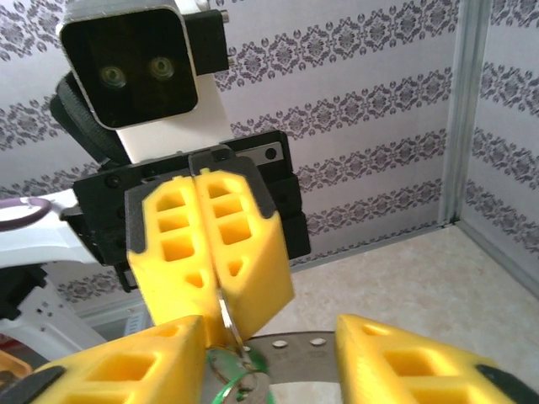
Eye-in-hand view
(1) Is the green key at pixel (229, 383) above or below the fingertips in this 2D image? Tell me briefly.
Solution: In the 2D image, the green key at pixel (229, 383) is below the fingertips.
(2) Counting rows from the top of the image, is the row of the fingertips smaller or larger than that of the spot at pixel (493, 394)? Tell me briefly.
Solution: The row number is smaller for the fingertips.
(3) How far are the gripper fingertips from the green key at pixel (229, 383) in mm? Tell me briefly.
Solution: About 19 mm from the green key at pixel (229, 383).
